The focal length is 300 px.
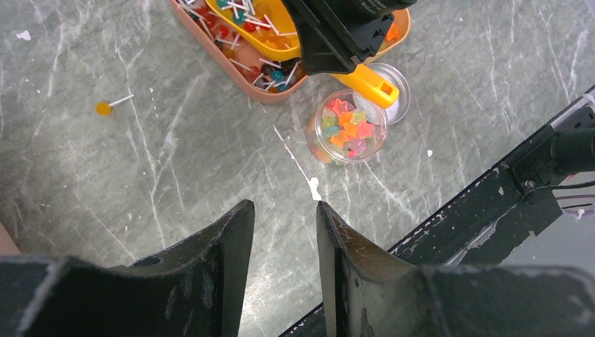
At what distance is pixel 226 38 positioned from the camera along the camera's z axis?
359 mm

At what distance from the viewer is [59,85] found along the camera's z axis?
32.4cm

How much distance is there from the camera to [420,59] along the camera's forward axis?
0.434 meters

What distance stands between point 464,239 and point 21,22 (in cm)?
59.7

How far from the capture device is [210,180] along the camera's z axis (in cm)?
35.3

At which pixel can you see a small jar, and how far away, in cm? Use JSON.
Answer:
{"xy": [316, 130], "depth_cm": 35.8}

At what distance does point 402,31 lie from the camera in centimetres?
39.4

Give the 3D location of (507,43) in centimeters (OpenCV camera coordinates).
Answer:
(33.6, -20.2, 47.6)

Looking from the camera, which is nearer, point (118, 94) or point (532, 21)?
point (118, 94)

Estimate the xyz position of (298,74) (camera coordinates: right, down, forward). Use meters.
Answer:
(0.002, -0.121, 0.380)

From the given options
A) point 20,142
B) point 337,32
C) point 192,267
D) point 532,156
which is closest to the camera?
point 192,267

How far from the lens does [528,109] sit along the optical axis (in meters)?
0.475

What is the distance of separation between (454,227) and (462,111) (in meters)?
0.170

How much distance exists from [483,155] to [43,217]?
562mm

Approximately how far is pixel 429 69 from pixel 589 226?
0.365 m

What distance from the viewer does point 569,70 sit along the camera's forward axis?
503 mm

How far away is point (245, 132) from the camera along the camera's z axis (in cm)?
36.7

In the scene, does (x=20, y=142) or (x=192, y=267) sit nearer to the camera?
(x=192, y=267)
